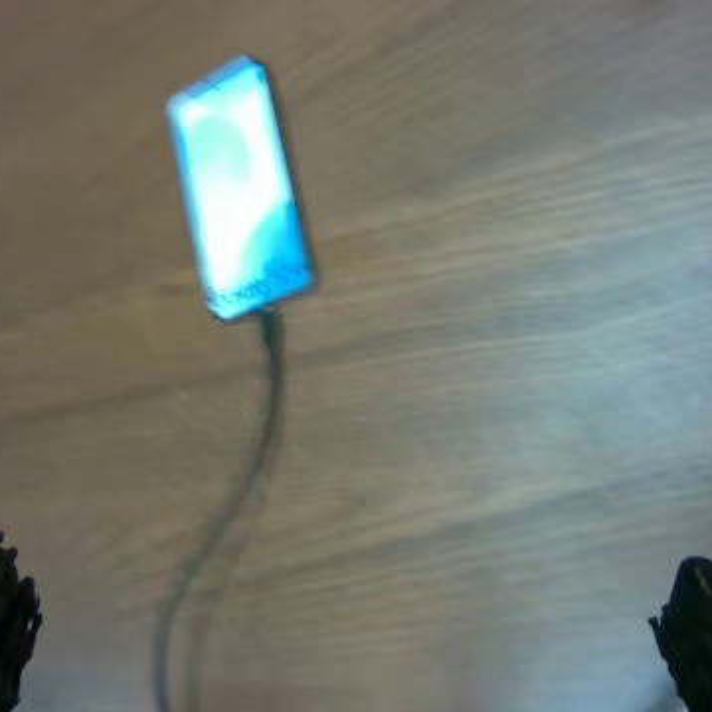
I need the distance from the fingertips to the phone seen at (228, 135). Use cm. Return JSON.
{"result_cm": 37.3}
